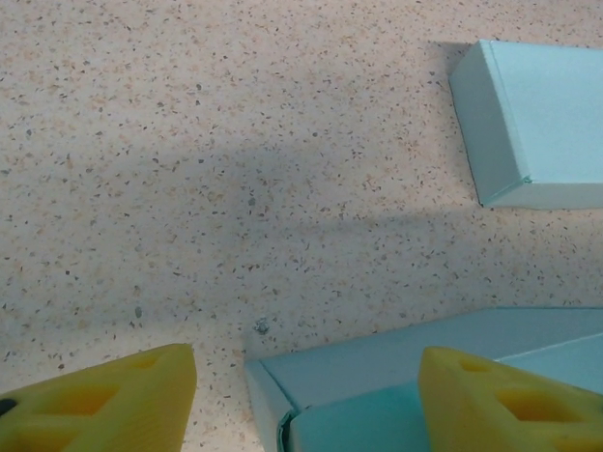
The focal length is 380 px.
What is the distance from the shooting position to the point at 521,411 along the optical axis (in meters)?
0.07

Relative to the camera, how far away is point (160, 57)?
0.24 metres

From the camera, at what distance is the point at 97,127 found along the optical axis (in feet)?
0.71

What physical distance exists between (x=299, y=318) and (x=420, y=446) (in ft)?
0.38

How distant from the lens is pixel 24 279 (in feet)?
0.61

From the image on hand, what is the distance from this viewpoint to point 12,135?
207 millimetres

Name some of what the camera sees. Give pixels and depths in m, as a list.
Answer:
- paper box (379, 364): 0.137 m

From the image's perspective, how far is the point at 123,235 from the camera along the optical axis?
202 mm

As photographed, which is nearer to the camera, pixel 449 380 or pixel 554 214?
pixel 449 380

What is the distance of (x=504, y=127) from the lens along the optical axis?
22.6 cm

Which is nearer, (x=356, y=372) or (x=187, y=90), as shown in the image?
(x=356, y=372)

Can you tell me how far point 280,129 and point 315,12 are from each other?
0.348 ft

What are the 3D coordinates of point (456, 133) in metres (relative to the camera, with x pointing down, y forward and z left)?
(-0.066, 0.267, -0.110)

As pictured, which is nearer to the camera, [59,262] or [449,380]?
[449,380]

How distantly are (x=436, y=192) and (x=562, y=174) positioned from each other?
0.236ft

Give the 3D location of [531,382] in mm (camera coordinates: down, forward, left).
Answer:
(30, 71, -44)

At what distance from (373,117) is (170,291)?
0.17 metres

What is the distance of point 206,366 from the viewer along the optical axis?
19.0 cm
